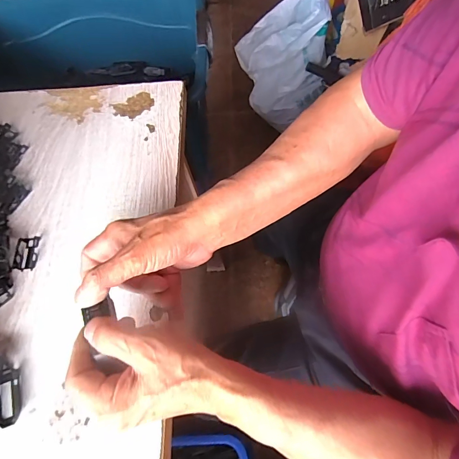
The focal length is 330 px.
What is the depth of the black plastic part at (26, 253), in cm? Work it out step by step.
Opposite edges: (27, 237), (27, 270)
Actual span ≈ 3.8 cm
Span in the image = 270 - 237 = 33 px
Depth = focal length * actual span / span in the image = 330 * 3.8 / 33 = 38.0 cm
